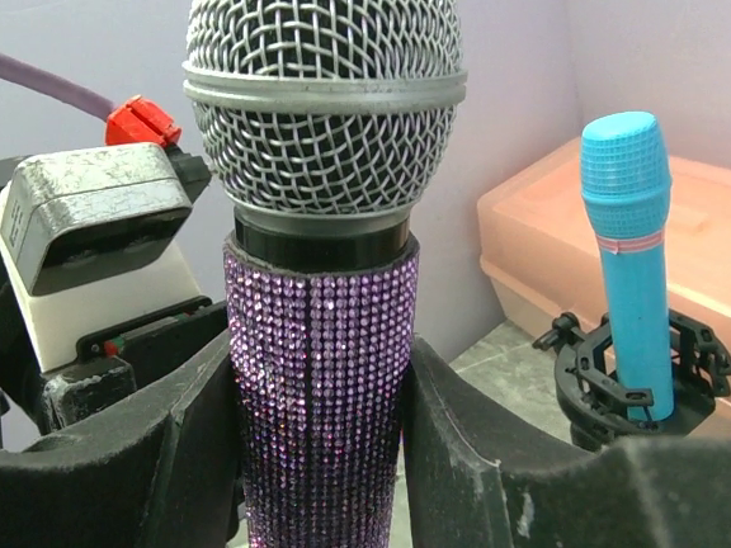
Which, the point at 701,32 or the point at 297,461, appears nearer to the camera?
the point at 297,461

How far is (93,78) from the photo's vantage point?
18.33 inches

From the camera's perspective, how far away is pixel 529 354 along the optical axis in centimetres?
76.1

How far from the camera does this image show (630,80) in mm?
700

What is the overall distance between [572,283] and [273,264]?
56.4 cm

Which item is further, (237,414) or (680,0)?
(680,0)

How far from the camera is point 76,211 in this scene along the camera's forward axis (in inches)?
5.47

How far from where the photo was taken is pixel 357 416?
0.112 m

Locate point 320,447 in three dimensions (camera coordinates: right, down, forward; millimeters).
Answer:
(-9, 36, 113)

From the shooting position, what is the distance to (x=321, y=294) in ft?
0.328

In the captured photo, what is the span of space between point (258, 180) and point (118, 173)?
0.256 feet

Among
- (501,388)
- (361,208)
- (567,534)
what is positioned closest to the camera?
(567,534)

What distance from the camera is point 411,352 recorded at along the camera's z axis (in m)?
0.124

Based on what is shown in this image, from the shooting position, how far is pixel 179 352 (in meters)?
0.184

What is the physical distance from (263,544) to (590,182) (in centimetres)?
25.9

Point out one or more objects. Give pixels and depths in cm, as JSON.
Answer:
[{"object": "black clip", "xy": [609, 386], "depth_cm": 34.2}]

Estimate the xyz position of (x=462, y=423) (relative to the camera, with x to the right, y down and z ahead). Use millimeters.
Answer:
(15, 23, 85)
